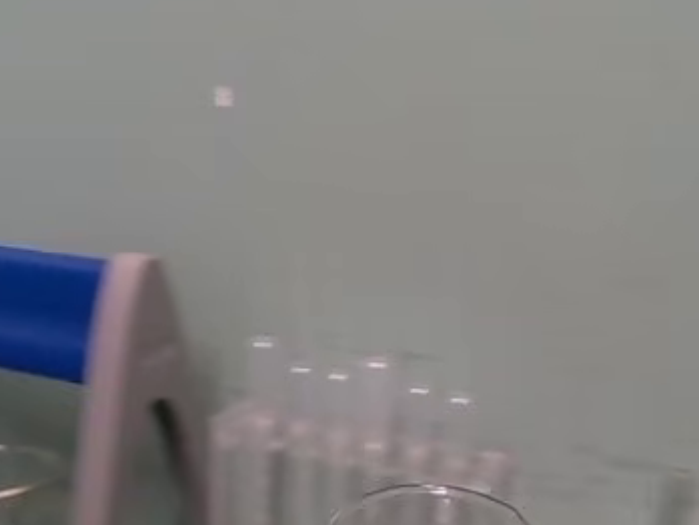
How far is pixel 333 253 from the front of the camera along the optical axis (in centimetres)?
46.8

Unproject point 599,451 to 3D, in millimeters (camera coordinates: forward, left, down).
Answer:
(409, -135, 101)

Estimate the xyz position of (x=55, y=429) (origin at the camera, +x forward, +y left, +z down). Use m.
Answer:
(0.594, 0.221, 0.127)

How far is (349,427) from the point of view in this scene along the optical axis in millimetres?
419

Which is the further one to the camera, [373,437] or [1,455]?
[1,455]

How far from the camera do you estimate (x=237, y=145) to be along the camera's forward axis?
19.21 inches

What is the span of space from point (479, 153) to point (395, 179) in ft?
0.165

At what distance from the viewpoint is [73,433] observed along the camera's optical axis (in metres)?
0.587

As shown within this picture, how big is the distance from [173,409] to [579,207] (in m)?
0.251

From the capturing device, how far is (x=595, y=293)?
401mm

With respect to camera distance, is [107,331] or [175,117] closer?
[107,331]

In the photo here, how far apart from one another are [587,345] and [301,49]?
228 mm

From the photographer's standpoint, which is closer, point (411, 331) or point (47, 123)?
point (411, 331)

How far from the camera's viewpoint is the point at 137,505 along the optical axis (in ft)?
1.859

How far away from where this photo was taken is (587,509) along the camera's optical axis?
415mm

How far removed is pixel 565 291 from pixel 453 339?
0.226 ft

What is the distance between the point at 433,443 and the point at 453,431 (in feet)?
0.043

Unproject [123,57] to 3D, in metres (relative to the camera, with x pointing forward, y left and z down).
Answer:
(0.518, 0.141, -0.127)

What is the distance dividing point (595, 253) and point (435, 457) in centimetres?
13.2

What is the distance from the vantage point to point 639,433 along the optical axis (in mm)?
398

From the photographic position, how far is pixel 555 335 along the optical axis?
41.3cm
